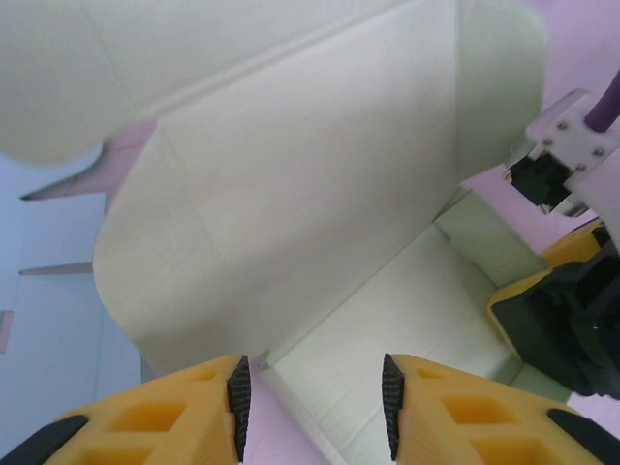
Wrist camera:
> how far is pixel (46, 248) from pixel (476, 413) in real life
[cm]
~20.9 cm
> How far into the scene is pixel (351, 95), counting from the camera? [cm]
~13.7 cm
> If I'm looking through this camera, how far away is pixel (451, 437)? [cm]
~5.7 cm
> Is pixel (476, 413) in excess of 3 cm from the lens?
Yes
